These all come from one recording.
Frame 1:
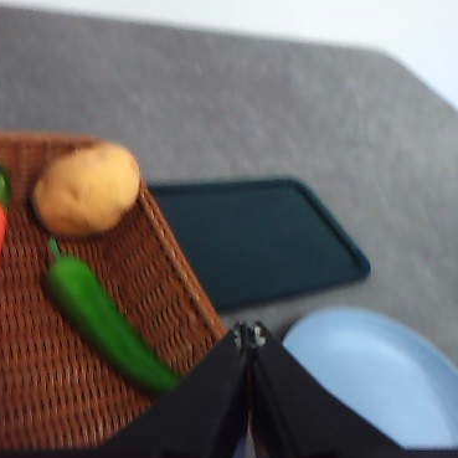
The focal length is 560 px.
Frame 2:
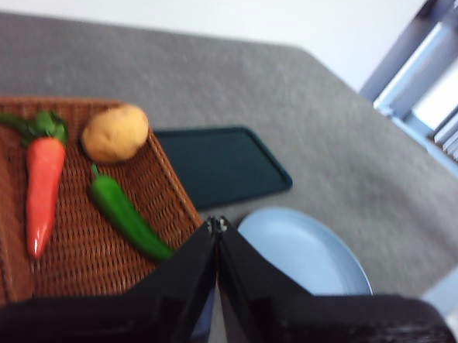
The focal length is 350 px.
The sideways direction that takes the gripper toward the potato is left.
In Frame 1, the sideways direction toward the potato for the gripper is left.
